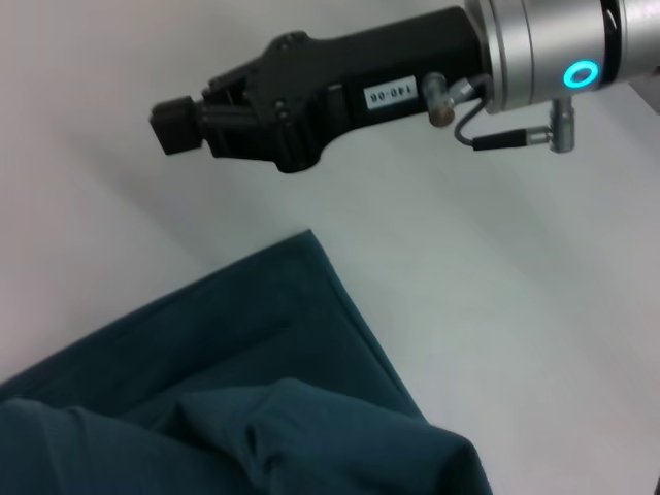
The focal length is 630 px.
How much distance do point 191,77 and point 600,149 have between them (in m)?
0.35

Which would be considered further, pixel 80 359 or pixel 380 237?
pixel 380 237

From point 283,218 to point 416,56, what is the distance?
0.15m

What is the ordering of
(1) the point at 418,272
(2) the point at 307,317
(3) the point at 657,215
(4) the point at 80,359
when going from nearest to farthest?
(4) the point at 80,359 → (2) the point at 307,317 → (1) the point at 418,272 → (3) the point at 657,215

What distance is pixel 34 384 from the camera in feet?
0.94

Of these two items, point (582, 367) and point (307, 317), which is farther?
point (582, 367)

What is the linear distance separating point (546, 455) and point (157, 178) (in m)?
0.29

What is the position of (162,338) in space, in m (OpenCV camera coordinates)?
(-0.081, 0.043, 0.316)

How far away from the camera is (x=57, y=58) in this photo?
35.9cm

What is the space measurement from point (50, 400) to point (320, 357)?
0.14 m

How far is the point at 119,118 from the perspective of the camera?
36.1 centimetres

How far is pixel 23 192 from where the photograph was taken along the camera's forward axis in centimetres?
32.3

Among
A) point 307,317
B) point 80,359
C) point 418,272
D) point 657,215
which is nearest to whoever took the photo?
point 80,359

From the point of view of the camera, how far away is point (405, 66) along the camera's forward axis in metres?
0.26

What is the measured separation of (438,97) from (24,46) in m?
0.24

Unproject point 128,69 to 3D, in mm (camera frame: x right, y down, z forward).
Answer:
(-115, -108, 375)

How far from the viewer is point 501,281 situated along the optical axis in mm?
434

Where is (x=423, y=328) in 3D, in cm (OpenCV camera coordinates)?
(6.3, 4.8, 39.3)

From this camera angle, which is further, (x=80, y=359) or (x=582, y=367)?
(x=582, y=367)

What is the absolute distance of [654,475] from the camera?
0.43 metres

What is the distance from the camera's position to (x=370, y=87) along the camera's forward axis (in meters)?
0.26

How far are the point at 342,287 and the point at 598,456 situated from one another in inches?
8.08

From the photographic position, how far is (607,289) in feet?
1.56
